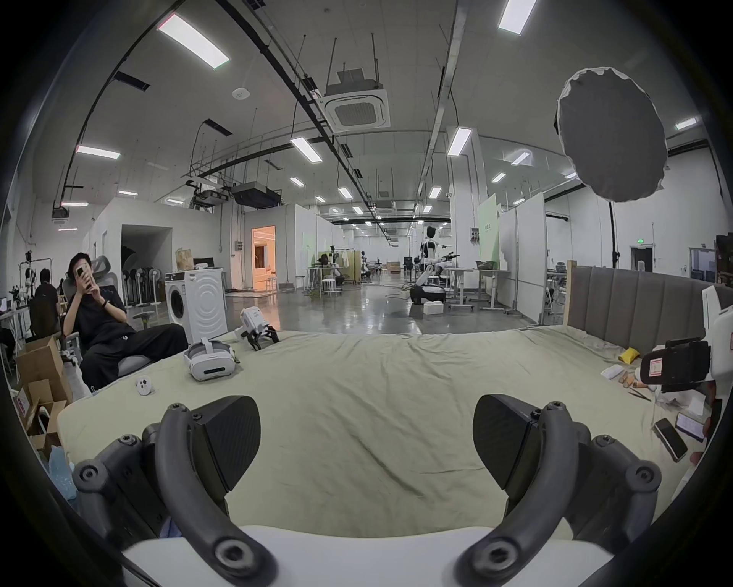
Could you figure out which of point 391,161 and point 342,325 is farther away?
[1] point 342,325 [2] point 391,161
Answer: [2] point 391,161
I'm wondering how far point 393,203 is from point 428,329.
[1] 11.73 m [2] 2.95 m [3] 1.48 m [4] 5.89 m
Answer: [4] 5.89 m
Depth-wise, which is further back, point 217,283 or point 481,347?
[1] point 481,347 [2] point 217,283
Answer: [2] point 217,283
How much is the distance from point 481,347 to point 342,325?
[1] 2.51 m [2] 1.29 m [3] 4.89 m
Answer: [1] 2.51 m
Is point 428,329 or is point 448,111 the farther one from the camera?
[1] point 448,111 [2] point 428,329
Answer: [1] point 448,111
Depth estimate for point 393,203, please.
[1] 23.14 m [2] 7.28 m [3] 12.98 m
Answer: [2] 7.28 m
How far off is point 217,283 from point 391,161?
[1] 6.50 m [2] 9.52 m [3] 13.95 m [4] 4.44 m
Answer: [1] 6.50 m
